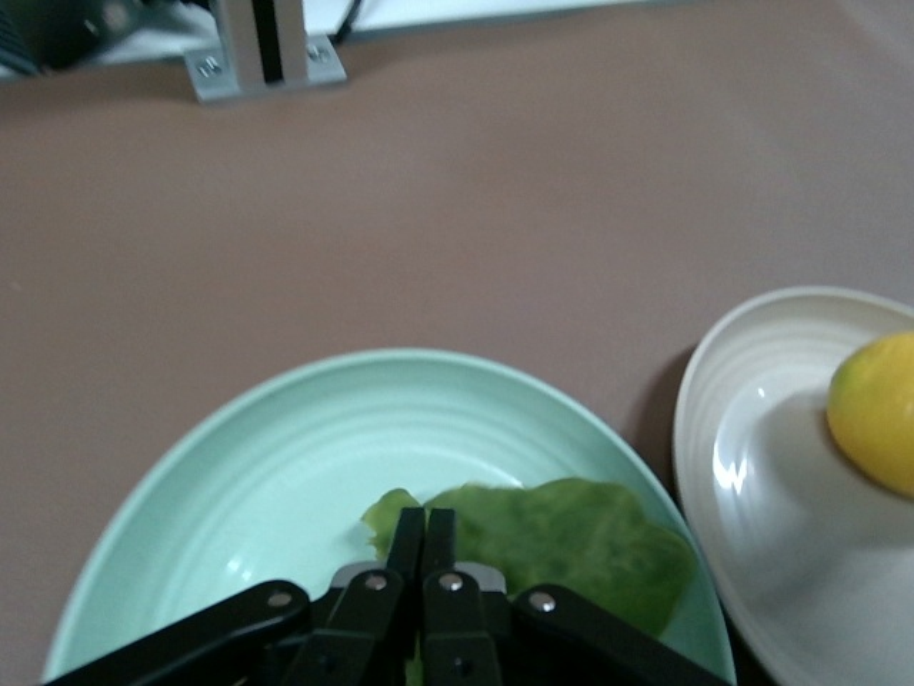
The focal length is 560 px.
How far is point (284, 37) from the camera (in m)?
0.279
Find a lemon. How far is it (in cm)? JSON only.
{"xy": [871, 392], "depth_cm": 21.1}
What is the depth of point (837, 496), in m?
0.231
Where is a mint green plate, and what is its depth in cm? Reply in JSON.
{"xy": [262, 493], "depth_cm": 19.0}
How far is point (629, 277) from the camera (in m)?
0.278
